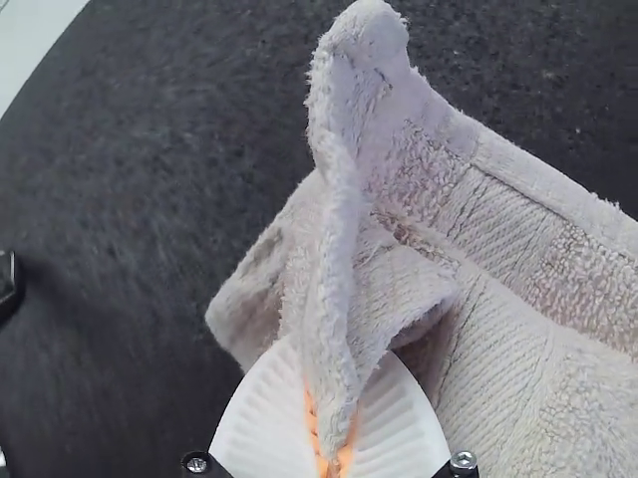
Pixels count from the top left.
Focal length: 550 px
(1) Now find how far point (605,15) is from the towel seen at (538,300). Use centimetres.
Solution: 11.3 centimetres.
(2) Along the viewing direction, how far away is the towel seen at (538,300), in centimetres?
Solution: 14.5 centimetres.
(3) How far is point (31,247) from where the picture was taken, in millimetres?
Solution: 261 millimetres.
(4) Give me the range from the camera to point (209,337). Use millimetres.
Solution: 197 millimetres.
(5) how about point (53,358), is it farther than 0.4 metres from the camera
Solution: No.
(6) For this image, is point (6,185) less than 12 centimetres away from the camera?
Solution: No.
